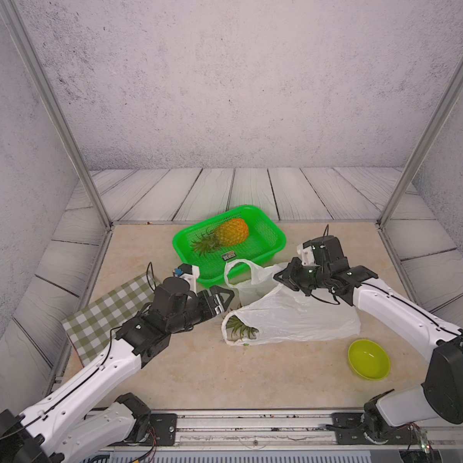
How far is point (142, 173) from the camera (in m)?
1.092
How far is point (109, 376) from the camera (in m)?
0.483
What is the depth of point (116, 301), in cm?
97.9
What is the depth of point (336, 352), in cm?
87.9
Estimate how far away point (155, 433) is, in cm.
73.8
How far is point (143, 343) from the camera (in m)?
0.535
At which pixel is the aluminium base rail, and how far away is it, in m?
(196, 430), 0.759 m
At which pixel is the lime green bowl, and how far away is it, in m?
(368, 360), 0.854 m
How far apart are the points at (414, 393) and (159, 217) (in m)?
1.052
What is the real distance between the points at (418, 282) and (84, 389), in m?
1.109
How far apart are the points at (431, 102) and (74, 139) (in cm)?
115.2
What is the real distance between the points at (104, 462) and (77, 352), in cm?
30.1
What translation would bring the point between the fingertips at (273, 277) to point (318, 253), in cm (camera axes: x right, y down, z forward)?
8.1, -7.6, -16.4
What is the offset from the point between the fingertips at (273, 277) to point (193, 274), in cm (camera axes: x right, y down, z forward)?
-21.6, -2.3, -12.9
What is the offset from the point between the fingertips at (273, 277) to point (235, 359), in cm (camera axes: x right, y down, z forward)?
-10.8, 24.7, 2.3
